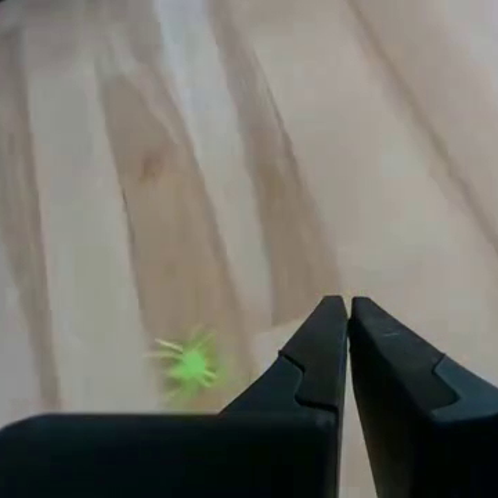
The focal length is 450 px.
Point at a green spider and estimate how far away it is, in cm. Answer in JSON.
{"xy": [187, 360], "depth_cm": 18.1}
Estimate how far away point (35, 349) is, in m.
0.20
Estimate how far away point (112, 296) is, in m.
0.20
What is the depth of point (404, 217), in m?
0.18
